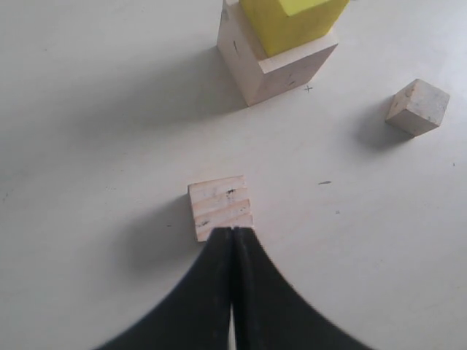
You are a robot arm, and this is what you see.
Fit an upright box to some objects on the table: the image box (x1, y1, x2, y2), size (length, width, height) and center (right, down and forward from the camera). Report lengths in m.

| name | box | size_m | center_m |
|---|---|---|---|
| small wooden cube | [386, 79, 449, 136] | [0.044, 0.041, 0.040] | [0.190, -0.068, 0.381] |

